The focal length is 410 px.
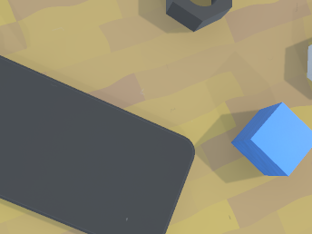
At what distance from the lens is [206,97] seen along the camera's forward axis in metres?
0.268

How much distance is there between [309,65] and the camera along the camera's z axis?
0.924 ft

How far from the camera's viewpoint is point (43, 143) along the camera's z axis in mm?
236

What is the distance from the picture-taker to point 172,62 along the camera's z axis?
0.874ft

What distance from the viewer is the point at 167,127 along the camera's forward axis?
0.260 metres

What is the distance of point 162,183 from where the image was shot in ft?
0.810

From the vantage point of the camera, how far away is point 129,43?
0.862ft
